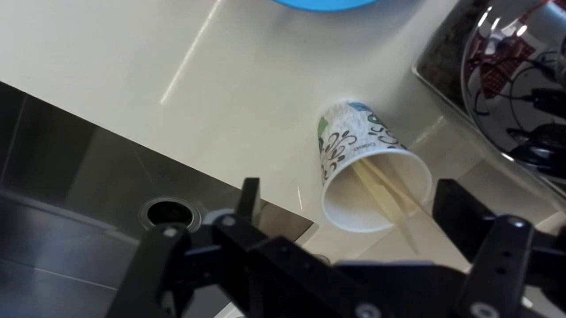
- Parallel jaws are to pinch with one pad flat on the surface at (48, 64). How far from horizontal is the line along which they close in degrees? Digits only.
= 90
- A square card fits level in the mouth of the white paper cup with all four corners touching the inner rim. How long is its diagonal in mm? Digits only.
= 78
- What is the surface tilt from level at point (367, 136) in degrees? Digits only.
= 83
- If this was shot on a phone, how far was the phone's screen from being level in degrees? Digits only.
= 37
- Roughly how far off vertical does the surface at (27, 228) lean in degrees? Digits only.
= 87
